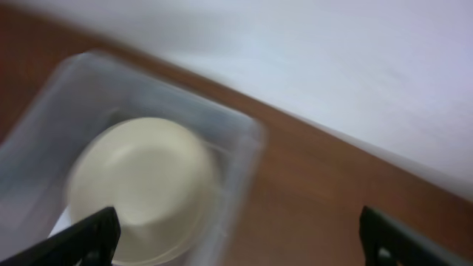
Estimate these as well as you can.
The side offset from the fingertips to the large white bowl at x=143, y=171 works out to 15.0 centimetres to the left.
The gripper's remaining advance to be level with the large white bowl is 25.7 centimetres.
